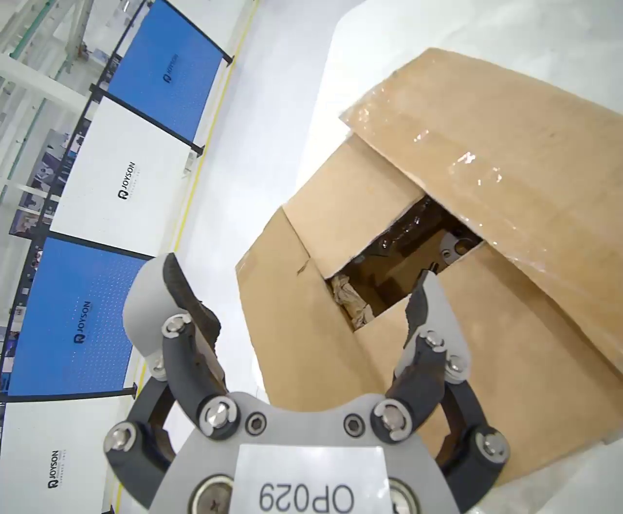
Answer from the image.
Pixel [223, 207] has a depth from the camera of 2.05 metres.
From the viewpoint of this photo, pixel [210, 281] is 1.89 metres away.
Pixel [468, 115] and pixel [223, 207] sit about 2.07 metres from each other.
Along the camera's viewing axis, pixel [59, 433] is 1.84 metres out.
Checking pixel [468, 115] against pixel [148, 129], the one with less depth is pixel [468, 115].
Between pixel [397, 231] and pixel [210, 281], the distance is 1.80 metres.
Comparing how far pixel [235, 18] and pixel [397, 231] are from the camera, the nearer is pixel [397, 231].
